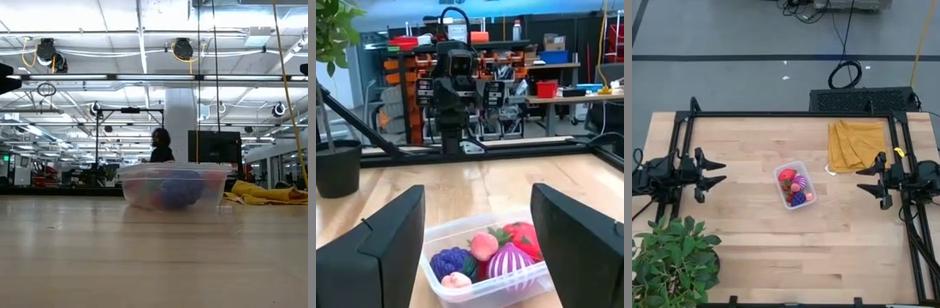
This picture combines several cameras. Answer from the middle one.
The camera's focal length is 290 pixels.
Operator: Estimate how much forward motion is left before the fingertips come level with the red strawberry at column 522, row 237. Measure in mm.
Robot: ~189 millimetres
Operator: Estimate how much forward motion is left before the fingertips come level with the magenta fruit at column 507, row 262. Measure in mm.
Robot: ~144 millimetres
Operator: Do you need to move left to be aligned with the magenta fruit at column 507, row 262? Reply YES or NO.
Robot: NO
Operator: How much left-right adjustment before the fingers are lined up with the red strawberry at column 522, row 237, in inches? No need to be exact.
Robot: right by 3 inches
